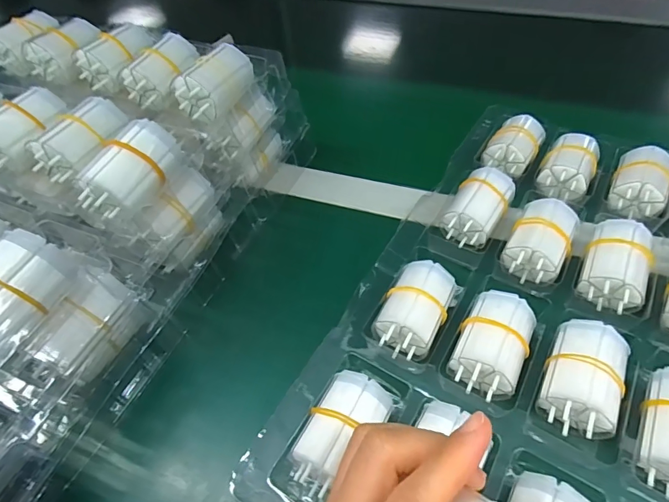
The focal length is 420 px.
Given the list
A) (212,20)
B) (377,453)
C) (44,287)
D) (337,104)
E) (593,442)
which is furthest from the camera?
(337,104)

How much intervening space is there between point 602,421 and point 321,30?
1.431m

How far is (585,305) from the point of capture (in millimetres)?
291

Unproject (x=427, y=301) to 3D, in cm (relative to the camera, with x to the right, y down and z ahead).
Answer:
(5.8, 3.2, 26.5)

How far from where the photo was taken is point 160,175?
0.262 meters

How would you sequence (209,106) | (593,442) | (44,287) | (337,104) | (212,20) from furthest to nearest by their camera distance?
(337,104), (212,20), (209,106), (593,442), (44,287)

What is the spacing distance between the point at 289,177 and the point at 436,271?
6.82 inches

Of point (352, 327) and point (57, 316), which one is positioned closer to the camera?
point (57, 316)

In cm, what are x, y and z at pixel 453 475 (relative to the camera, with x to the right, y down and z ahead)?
(4.1, 7.8, 14.5)

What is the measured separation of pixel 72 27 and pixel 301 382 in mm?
356

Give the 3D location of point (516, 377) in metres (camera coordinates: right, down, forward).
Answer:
(0.105, 0.073, 0.242)

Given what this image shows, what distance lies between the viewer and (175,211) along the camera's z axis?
0.283m

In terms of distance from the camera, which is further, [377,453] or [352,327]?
[352,327]

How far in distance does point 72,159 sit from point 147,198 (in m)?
0.057

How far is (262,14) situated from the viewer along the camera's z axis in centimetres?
118.7

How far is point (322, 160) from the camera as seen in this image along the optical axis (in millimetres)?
1517

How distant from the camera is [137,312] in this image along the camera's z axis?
26.8 centimetres

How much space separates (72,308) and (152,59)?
0.646ft

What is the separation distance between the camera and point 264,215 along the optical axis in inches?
14.21

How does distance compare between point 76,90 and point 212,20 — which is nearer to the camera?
point 76,90

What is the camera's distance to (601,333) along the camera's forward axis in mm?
247

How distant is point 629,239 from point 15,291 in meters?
0.362

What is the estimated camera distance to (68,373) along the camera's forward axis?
23.2 centimetres
